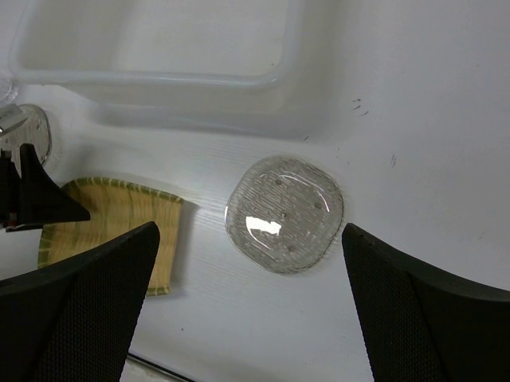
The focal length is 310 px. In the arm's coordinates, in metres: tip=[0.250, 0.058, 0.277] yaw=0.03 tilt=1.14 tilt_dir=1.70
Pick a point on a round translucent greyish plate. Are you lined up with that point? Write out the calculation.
Round translucent greyish plate: at (284, 212)
Spot straight below the gripper: (302, 255)
Offset right in the picture ~ -0.023 m
Offset up in the picture ~ 0.056 m
Picture right, in the arm's axes = (cos(yaw), sin(yaw)) = (cos(0.03), sin(0.03)) = (1.000, 0.030)
Picture up, in the arm's axes = (-sin(yaw), cos(yaw)) = (-0.030, 1.000)
Move = offset right * picture right + offset up * picture up = -0.023 * (1.000, 0.030) + 0.056 * (-0.030, 1.000) = (-0.025, 0.055) m
New position = tip + move = (0.250, 0.058) + (-0.025, 0.055) = (0.225, 0.113) m
Distance to move = sqrt((-0.025)**2 + 0.055**2) = 0.060 m
Lined up (within 0.02 m)? 0.060 >= 0.02, so no
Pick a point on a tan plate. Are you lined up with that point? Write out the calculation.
Tan plate: at (119, 206)
Spot straight below the gripper: (302, 255)
Offset right in the picture ~ -0.259 m
Offset up in the picture ~ 0.070 m
Picture right, in the arm's axes = (cos(yaw), sin(yaw)) = (cos(0.03), sin(0.03)) = (1.000, 0.030)
Picture up, in the arm's axes = (-sin(yaw), cos(yaw)) = (-0.030, 1.000)
Move = offset right * picture right + offset up * picture up = -0.259 * (1.000, 0.030) + 0.070 * (-0.030, 1.000) = (-0.261, 0.062) m
New position = tip + move = (0.250, 0.058) + (-0.261, 0.062) = (-0.011, 0.120) m
Distance to move = sqrt((-0.261)**2 + 0.062**2) = 0.268 m
Lined up (within 0.02 m)? 0.268 >= 0.02, so no
